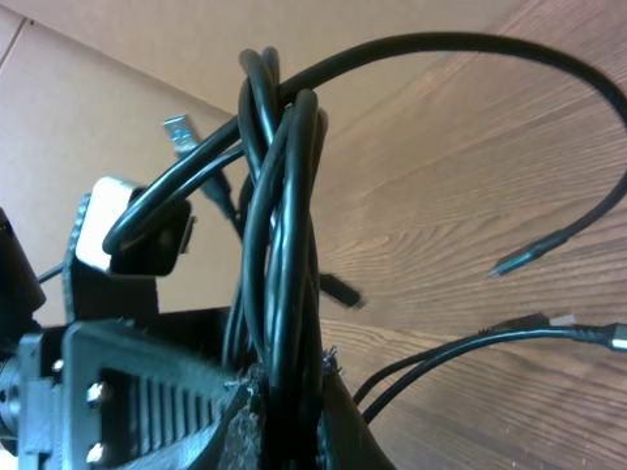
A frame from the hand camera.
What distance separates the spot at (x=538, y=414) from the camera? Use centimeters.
30.5 centimeters from the camera.
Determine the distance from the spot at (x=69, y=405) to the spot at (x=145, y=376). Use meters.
That's roughly 0.028 meters.
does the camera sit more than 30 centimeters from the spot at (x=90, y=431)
nope
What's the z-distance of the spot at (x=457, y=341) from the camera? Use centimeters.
Depth: 36.8 centimeters.
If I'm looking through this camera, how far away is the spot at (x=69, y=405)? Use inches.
Estimated at 5.6 inches.
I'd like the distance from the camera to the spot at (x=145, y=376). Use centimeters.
14.5 centimeters.
